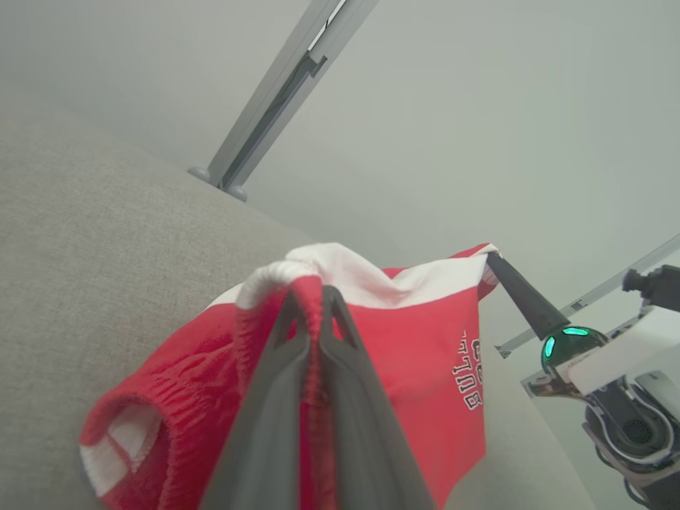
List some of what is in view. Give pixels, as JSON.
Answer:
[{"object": "garment", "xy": [419, 332]}]

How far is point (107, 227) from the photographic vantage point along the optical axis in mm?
201

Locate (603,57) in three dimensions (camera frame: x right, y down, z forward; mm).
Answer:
(451, -339, 606)

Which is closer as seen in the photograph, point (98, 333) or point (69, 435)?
point (69, 435)

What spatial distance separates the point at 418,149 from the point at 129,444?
649mm

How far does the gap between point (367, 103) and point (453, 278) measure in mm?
434

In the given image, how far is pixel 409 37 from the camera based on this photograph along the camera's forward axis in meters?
0.542

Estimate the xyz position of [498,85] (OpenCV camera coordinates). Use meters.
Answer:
(0.273, -0.293, 0.616)

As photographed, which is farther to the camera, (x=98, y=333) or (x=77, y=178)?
(x=77, y=178)

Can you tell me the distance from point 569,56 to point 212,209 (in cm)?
65.0

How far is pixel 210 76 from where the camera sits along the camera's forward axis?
512 mm

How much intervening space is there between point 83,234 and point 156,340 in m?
0.076

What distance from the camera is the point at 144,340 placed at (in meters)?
0.165

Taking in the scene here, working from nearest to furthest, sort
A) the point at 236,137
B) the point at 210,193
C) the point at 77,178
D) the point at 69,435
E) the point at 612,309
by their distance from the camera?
the point at 69,435 → the point at 77,178 → the point at 210,193 → the point at 236,137 → the point at 612,309

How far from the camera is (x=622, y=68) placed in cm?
62.3

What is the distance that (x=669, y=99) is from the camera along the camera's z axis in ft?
2.192

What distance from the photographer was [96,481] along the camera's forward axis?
11.4cm

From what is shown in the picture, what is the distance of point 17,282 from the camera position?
142 mm
